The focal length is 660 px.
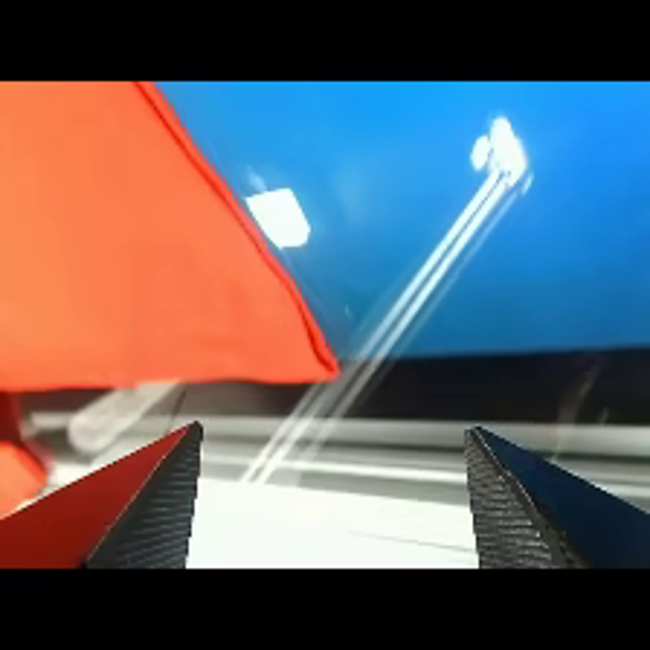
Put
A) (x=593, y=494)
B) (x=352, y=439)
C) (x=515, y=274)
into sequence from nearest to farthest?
(x=593, y=494) < (x=515, y=274) < (x=352, y=439)

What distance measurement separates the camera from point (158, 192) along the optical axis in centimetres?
23.3

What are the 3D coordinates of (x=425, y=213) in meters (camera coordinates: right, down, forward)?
(0.041, -0.042, 0.191)

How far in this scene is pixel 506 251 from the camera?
18.7 centimetres

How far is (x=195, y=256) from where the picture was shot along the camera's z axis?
244 millimetres

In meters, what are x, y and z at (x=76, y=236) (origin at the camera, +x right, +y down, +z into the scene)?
(-0.083, -0.050, 0.269)

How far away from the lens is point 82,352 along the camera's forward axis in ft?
1.06

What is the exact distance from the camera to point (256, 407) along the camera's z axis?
28.8 cm

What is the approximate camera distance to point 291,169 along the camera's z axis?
0.20m

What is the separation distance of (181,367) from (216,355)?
24 millimetres

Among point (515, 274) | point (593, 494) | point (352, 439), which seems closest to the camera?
point (593, 494)

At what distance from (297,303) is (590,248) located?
0.10 metres

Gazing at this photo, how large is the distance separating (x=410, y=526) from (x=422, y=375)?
8.9cm

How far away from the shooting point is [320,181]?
200mm

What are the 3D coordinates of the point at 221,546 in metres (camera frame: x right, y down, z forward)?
(-0.035, 0.109, 0.389)

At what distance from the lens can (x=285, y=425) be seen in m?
0.29

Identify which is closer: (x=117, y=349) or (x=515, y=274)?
(x=515, y=274)

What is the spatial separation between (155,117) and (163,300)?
0.08 m

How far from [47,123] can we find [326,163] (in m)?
0.11

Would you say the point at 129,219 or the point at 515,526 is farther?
the point at 129,219

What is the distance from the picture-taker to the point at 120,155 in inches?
9.09

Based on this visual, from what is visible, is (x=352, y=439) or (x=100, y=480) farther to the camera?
(x=352, y=439)

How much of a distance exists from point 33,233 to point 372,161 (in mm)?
162
